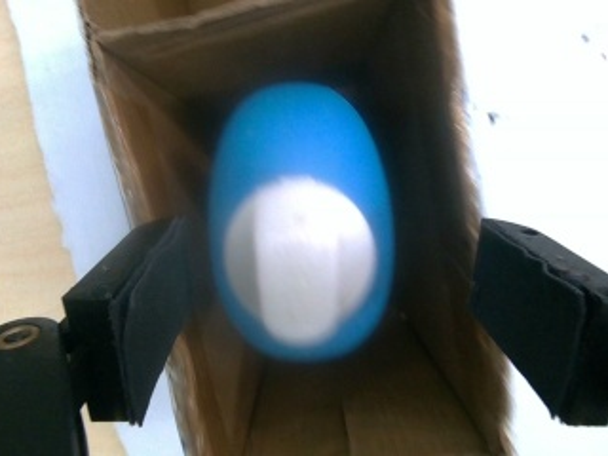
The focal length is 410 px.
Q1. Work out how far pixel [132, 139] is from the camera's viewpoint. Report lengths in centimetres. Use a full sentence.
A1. Looking through the camera, pixel [132, 139] is about 12.3 centimetres away.

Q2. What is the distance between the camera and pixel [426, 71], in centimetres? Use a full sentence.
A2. Pixel [426, 71] appears at a camera distance of 12.6 centimetres.

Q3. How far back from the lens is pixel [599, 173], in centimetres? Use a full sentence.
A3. Pixel [599, 173] has a depth from the camera of 27.6 centimetres.

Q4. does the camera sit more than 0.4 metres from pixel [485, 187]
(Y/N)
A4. N

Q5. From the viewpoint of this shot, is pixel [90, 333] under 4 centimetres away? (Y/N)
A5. N

